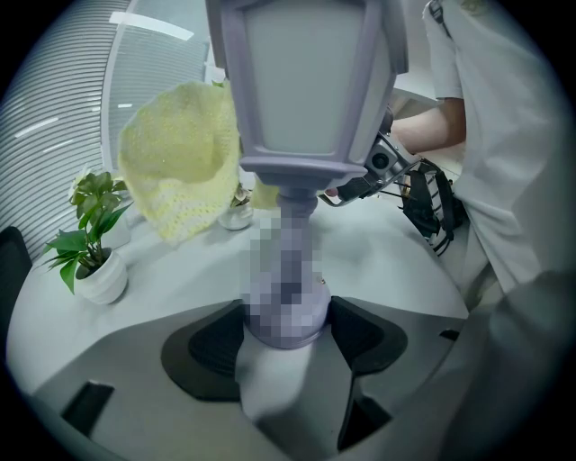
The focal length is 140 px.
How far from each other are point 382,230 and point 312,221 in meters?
0.149

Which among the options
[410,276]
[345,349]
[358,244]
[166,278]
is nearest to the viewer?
[345,349]

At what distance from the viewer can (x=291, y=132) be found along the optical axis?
3.2 centimetres

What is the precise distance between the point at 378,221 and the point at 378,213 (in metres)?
0.069

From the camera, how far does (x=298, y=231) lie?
0.063 metres

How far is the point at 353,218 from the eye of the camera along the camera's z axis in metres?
0.293

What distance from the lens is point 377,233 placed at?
0.771 ft

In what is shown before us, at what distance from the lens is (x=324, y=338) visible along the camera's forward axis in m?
0.085

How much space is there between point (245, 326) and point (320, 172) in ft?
0.372

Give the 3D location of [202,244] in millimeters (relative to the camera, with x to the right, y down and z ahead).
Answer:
(-122, 19, 176)

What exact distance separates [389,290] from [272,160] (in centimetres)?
16.9

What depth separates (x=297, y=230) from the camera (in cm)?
6.3

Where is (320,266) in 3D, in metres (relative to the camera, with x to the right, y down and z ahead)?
(0.038, 0.041, 0.151)

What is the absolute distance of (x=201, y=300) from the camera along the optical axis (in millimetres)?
105

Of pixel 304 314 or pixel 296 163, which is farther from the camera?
pixel 304 314

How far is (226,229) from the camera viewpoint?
21.7cm

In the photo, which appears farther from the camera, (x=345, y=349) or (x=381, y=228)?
(x=381, y=228)

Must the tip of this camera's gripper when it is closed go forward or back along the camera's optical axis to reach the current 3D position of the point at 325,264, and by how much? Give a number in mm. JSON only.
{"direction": "forward", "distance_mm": 49}

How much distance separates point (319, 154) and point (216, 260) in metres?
0.161

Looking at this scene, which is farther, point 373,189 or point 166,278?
point 373,189

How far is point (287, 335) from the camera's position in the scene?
7.6 cm

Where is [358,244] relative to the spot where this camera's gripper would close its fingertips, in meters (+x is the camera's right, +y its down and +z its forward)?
(0.104, -0.033, 0.090)

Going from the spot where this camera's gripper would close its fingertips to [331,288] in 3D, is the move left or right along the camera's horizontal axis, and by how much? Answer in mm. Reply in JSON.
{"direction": "right", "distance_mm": 36}

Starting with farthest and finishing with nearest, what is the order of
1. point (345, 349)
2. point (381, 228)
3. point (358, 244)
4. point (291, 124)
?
1. point (381, 228)
2. point (358, 244)
3. point (345, 349)
4. point (291, 124)

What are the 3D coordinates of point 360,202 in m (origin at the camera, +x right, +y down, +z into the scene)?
(0.245, -0.099, 0.423)

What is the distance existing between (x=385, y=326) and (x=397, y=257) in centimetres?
17.7

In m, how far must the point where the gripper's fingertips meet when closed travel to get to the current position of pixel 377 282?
0.098
